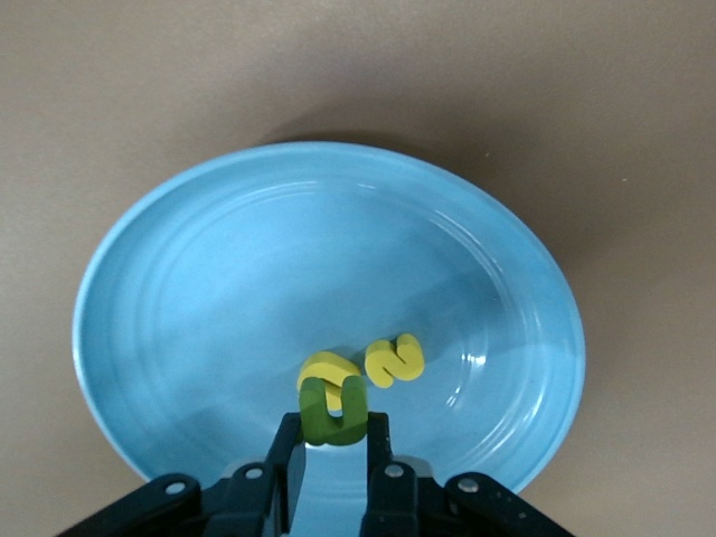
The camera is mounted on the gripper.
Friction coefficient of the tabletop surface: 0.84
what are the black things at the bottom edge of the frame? They're the fingers of the gripper.
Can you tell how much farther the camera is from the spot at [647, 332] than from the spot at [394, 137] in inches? 1.3 inches
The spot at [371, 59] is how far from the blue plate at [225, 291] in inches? 4.0 inches
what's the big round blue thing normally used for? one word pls Serving
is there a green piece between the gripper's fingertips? Yes, there is.
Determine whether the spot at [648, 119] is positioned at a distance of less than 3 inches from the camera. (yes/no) No
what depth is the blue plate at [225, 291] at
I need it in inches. 6.9 inches
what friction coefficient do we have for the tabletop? The tabletop's friction coefficient is 0.84.
